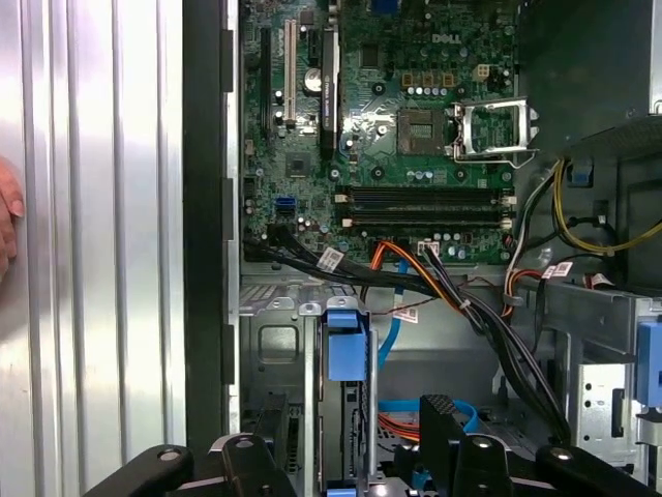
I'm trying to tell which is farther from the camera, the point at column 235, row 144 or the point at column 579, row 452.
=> the point at column 235, row 144
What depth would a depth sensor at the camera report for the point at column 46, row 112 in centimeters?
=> around 37.2 cm
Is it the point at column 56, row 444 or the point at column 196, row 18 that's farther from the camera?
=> the point at column 56, row 444
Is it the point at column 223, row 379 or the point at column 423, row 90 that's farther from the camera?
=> the point at column 423, row 90
